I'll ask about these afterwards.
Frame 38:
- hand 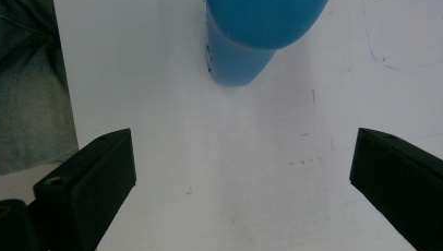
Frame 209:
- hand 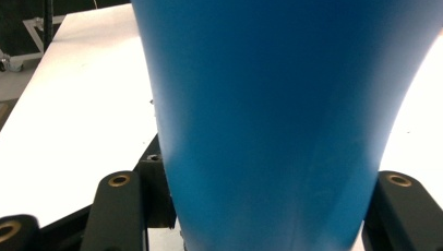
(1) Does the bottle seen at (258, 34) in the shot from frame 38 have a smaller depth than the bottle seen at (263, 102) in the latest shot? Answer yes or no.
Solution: no
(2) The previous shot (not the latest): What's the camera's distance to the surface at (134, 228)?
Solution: 23.7 centimetres
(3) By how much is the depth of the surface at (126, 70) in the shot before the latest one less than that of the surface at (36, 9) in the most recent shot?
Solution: 123.0 centimetres
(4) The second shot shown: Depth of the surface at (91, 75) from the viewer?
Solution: 27.6 centimetres
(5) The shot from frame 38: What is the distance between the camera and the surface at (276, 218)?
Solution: 24.2 centimetres
